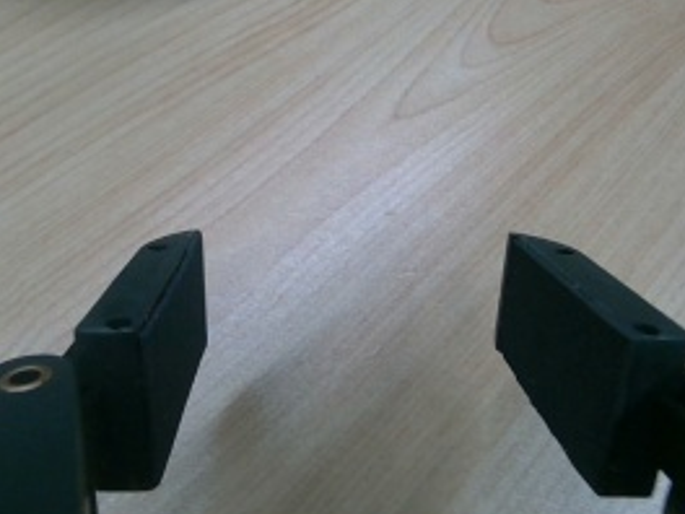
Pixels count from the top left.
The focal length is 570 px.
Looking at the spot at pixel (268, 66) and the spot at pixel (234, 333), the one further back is the spot at pixel (268, 66).
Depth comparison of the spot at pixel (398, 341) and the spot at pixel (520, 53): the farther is the spot at pixel (520, 53).
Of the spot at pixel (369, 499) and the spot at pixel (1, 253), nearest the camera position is the spot at pixel (369, 499).
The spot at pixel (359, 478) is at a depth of 11.1 cm.
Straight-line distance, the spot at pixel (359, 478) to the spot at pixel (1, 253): 10.0 cm.
